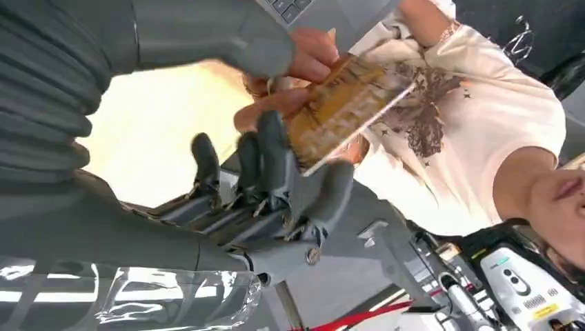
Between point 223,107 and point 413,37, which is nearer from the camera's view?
point 223,107

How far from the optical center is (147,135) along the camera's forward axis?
0.44m

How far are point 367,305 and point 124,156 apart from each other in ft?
21.03

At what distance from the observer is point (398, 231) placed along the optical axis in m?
3.87

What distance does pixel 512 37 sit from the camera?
6.352ft

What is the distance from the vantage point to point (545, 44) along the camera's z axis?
211.4cm

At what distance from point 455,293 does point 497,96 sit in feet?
4.53

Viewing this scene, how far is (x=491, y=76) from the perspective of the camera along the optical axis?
66.3cm

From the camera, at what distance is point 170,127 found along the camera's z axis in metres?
0.45

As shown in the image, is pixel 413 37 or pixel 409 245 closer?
pixel 413 37

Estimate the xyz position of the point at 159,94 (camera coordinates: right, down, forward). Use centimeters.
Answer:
(-18.2, -9.9, 40.4)

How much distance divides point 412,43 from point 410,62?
0.05 meters

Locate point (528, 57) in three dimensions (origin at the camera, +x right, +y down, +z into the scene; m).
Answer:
(1.724, -0.806, 2.164)

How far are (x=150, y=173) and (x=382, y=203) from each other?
2.78 meters

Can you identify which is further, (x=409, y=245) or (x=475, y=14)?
(x=409, y=245)

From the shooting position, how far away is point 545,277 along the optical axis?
1380 millimetres

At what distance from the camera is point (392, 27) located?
0.75 metres
